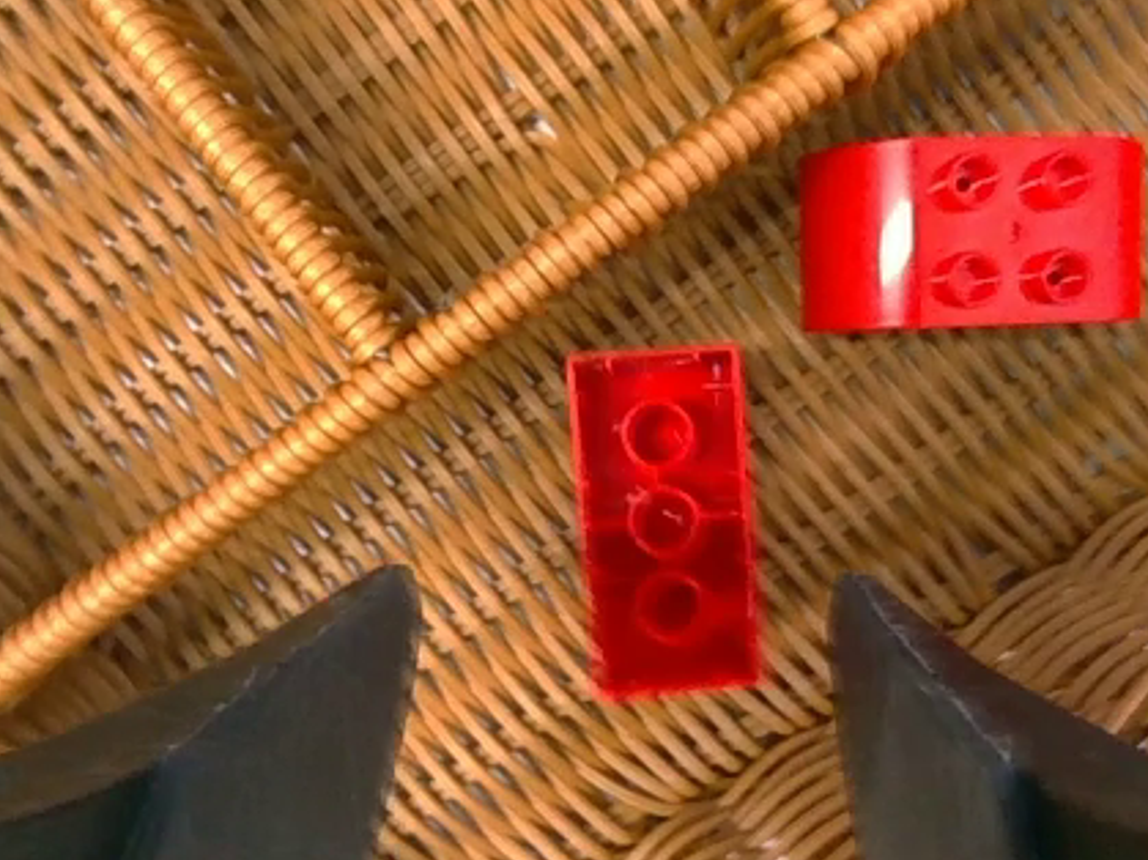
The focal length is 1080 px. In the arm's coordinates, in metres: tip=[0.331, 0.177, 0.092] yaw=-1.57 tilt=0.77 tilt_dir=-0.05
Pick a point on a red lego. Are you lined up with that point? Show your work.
Red lego: pixel (664, 483)
Going straight down, the gripper lands at: (619, 533)
Offset right in the image ~ 0.009 m
Offset up in the image ~ 0.009 m
Image right, in the arm's axes = (cos(yaw), sin(yaw)) = (cos(-1.57), sin(-1.57)) = (0.001, -1.000)
Image up, in the arm's axes = (-sin(yaw), cos(yaw)) = (1.000, 0.001)
Move = offset right * image right + offset up * image up = 0.009 * (0.001, -1.000) + 0.009 * (1.000, 0.001) = (0.009, -0.009) m
Goal = tip + move = (0.331, 0.177) + (0.009, -0.009) = (0.340, 0.168) m
Distance to move = sqrt(0.009**2 + (-0.009)**2) = 0.013 m
Lined up (within 0.02 m)? 0.013 < 0.02, so yes
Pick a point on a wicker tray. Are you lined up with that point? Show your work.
Wicker tray: pixel (206, 154)
Going straight down, the gripper lands at: (619, 533)
Offset right in the image ~ -0.060 m
Offset up in the image ~ 0.062 m
Image right, in the arm's axes = (cos(yaw), sin(yaw)) = (cos(-1.57), sin(-1.57)) = (0.001, -1.000)
Image up, in the arm's axes = (-sin(yaw), cos(yaw)) = (1.000, 0.001)
Move = offset right * image right + offset up * image up = -0.060 * (0.001, -1.000) + 0.062 * (1.000, 0.001) = (0.062, 0.060) m
Goal = tip + move = (0.331, 0.177) + (0.062, 0.060) = (0.393, 0.237) m
Distance to move = sqrt(0.062**2 + 0.060**2) = 0.086 m
Lined up (within 0.02 m)? 0.086 >= 0.02, so no
